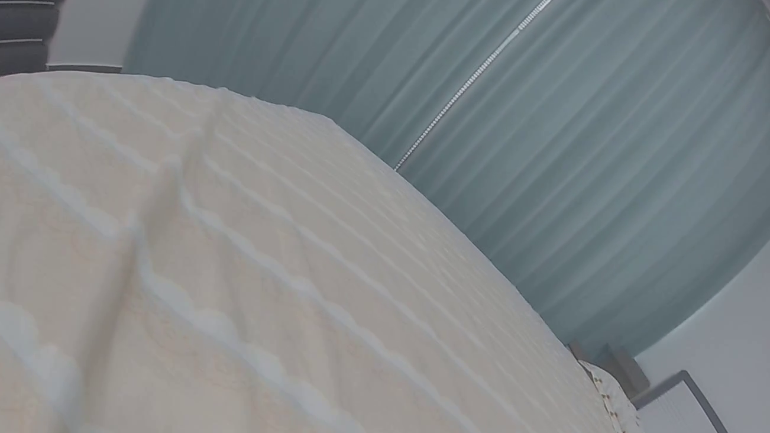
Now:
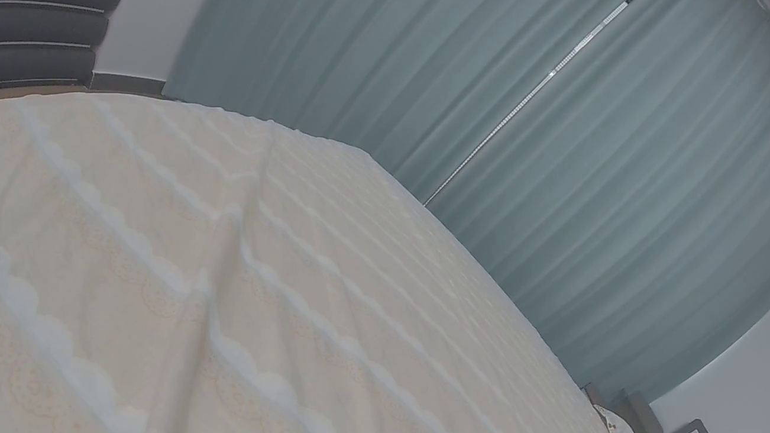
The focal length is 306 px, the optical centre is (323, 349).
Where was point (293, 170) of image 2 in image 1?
[246, 130]
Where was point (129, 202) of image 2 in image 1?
[66, 162]
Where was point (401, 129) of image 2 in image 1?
[365, 95]
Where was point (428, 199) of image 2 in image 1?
[398, 163]
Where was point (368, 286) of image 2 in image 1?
[325, 233]
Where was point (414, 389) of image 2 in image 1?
[377, 330]
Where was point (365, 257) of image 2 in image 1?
[322, 207]
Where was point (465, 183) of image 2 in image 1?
[433, 145]
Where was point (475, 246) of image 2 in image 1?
[448, 208]
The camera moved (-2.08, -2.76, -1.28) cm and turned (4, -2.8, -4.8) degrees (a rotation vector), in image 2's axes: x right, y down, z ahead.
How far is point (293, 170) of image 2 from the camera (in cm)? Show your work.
Match in image 1: (246, 130)
Lens distortion: too large to triangulate
Depth ≈ 39.7 cm
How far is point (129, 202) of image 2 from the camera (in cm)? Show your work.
Match in image 1: (66, 162)
Lens distortion: too large to triangulate
Depth ≈ 17.6 cm
